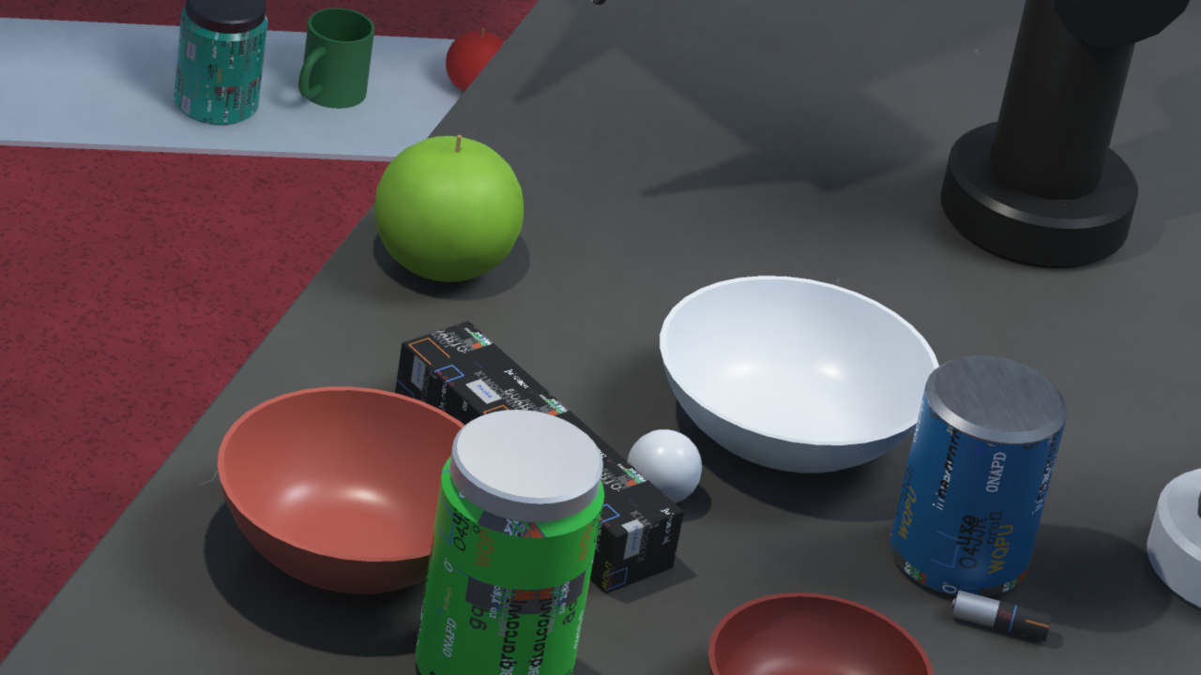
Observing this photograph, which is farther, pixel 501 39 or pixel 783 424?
pixel 501 39

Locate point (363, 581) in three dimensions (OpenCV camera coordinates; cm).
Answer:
(-11.7, 12.1, 201.4)

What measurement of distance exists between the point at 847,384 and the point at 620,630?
256mm

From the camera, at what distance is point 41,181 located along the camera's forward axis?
3.936m

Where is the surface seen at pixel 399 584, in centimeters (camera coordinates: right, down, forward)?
(-10.0, 12.3, 202.6)

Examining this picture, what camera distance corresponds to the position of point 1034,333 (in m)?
2.334

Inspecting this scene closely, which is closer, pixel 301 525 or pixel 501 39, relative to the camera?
pixel 301 525

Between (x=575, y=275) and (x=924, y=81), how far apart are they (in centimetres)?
33.9

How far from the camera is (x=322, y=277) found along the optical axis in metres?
2.280

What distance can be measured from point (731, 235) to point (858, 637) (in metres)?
0.384

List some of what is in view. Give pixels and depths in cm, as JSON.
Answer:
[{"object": "can", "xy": [978, 475], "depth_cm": 207.3}]

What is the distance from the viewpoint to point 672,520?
2086mm

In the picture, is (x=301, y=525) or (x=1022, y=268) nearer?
(x=301, y=525)

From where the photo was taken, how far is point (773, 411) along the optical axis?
7.315 ft

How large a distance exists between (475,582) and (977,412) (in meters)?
0.292

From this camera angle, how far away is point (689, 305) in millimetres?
2227

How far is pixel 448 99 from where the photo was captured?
414.7cm

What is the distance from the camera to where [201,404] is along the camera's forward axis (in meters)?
3.681
